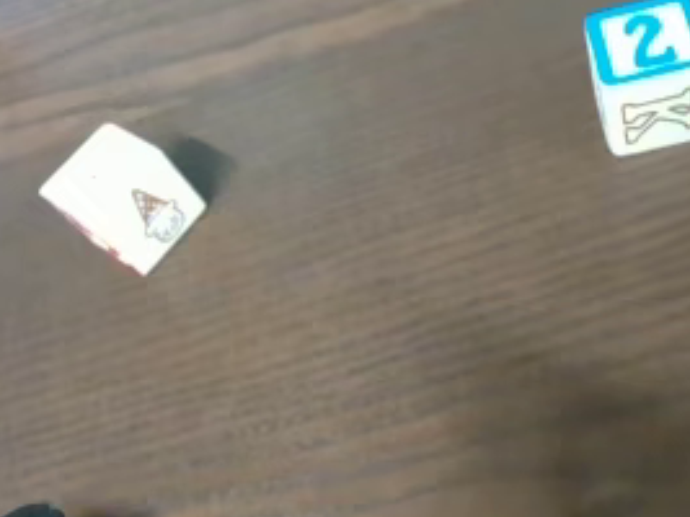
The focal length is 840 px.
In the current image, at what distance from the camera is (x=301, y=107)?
29.2 centimetres

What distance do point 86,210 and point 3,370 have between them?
0.190ft

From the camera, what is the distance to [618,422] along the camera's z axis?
19.3cm

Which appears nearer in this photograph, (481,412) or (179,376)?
(481,412)

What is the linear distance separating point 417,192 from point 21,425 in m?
0.134

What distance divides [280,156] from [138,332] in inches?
2.82

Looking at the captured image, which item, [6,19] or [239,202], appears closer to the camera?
[239,202]

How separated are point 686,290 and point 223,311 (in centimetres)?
13.2

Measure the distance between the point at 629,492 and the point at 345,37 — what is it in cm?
19.0

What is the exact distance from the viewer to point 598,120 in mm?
244

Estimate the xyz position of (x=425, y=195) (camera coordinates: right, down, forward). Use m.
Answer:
(0.025, -0.019, 0.252)

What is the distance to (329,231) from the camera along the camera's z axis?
0.257 meters

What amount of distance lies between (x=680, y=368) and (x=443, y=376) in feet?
0.198

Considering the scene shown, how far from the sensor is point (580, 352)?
0.207m

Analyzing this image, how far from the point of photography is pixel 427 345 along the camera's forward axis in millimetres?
224

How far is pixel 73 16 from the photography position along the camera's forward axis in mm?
369

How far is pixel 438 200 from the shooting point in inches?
9.80

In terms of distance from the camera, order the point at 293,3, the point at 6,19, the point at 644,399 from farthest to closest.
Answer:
the point at 6,19 → the point at 293,3 → the point at 644,399

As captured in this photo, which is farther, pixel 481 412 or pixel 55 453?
pixel 55 453

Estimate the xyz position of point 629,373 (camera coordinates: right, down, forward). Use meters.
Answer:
(0.070, 0.028, 0.199)

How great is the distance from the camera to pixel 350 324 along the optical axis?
0.776 feet

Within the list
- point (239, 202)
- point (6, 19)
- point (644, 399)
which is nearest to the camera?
point (644, 399)

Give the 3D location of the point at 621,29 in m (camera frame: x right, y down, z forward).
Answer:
(0.075, -0.062, 0.220)
